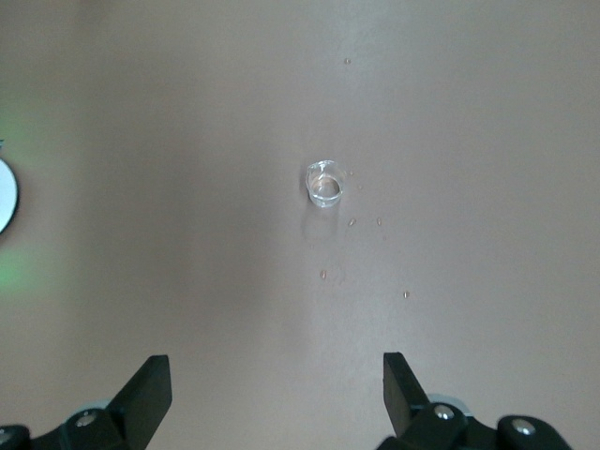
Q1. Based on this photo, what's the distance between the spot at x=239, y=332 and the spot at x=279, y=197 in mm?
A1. approx. 187mm

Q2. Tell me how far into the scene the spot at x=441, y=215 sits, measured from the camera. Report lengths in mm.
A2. approx. 487mm

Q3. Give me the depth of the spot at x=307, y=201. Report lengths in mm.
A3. approx. 499mm

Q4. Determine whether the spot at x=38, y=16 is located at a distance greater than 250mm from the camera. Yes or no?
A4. yes

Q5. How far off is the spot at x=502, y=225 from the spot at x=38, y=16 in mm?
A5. approx. 761mm

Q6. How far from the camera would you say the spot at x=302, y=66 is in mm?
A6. approx. 533mm

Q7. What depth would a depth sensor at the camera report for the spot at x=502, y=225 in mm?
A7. approx. 481mm

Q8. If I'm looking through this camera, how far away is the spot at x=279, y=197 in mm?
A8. approx. 501mm

